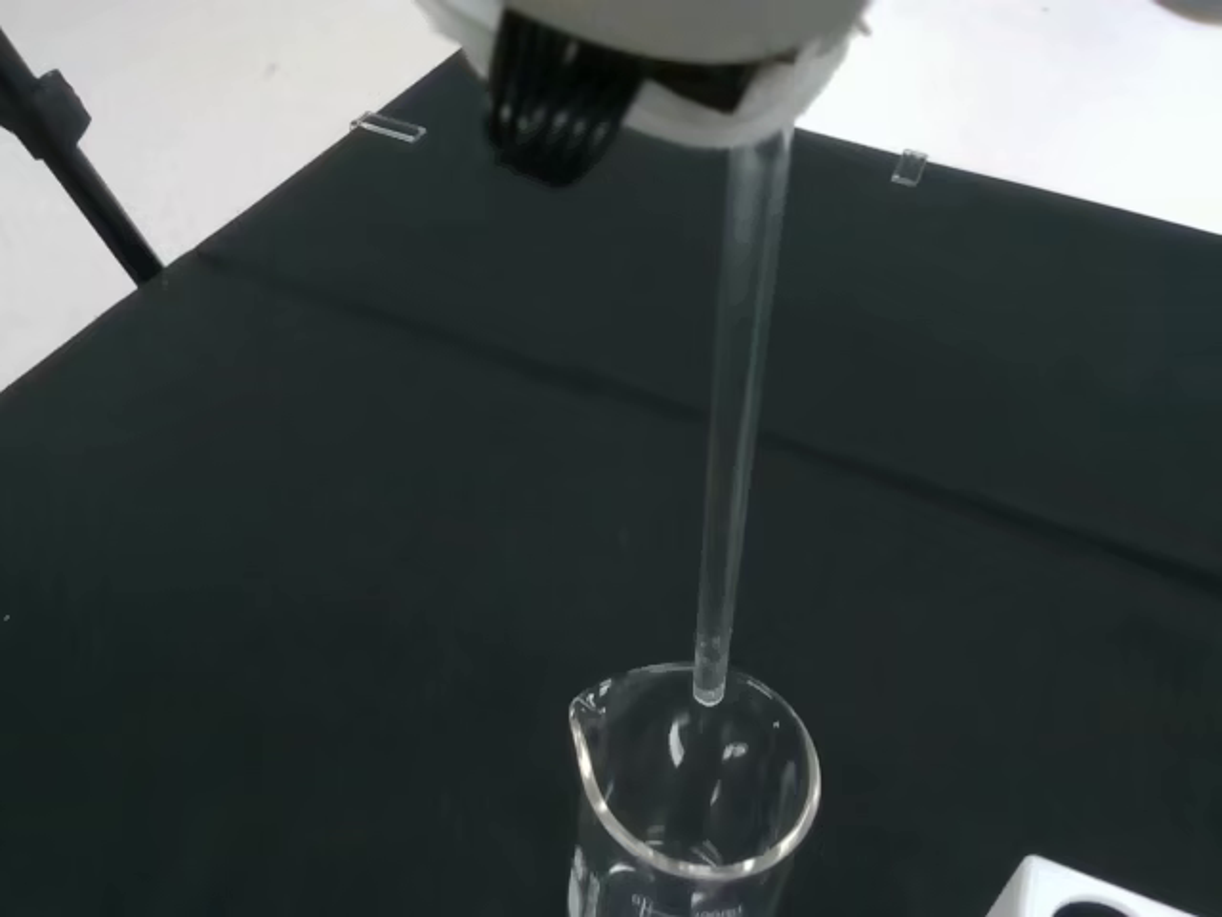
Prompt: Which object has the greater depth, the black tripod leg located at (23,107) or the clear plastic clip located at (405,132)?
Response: The clear plastic clip

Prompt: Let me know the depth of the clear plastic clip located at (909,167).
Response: Around 809 millimetres

